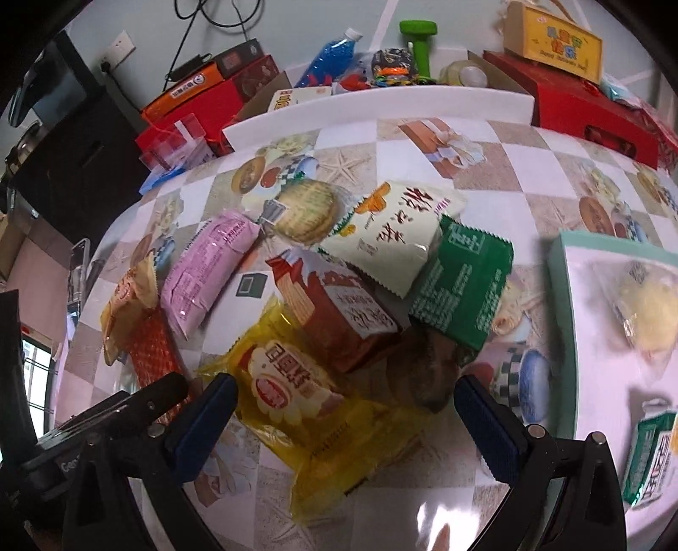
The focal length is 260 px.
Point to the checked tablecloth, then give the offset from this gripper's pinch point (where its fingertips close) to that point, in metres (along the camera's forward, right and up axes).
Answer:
(508, 143), offset (0.051, 0.157, 0.185)

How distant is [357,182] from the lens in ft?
0.652

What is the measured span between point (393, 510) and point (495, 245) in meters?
0.154

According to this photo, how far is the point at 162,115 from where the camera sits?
335mm

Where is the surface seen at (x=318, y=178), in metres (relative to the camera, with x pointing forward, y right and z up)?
(0.211, -0.023, 0.106)

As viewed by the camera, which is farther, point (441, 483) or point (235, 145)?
point (235, 145)

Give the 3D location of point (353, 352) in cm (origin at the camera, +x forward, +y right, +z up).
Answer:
(10.4, 0.4, -2.2)

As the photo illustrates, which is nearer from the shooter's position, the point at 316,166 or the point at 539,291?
the point at 539,291

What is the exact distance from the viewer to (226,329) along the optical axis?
17.2 cm

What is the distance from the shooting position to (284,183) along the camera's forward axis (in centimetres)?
22.0

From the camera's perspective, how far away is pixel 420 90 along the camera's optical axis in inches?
8.29

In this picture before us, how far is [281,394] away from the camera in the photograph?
0.096 meters

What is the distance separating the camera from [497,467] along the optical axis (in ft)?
0.201

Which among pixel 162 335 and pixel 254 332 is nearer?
pixel 254 332

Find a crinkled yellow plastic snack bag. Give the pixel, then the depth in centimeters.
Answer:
(313, 407), 9.0 centimeters

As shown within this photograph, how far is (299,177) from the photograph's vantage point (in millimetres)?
202

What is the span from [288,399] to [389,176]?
18.0cm

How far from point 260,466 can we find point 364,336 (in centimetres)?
10.3

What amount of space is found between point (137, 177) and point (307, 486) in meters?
0.661
